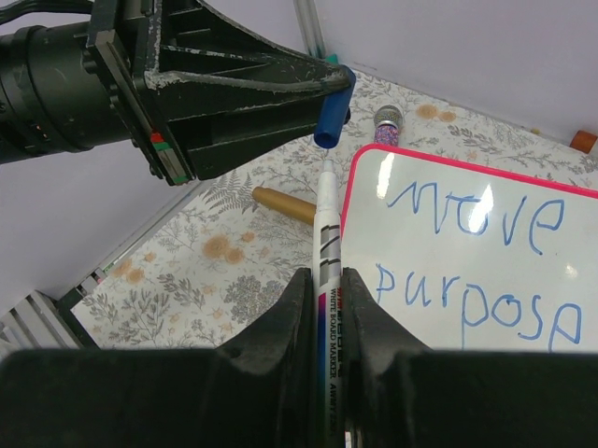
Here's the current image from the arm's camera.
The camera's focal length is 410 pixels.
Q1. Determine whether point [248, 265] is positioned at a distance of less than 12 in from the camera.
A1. No

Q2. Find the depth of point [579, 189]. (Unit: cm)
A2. 31.3 cm

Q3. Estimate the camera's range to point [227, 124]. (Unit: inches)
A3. 7.5 in

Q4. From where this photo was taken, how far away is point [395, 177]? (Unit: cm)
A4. 39.4 cm

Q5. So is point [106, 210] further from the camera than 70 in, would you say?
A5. No

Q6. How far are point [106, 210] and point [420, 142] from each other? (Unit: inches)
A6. 22.5 in

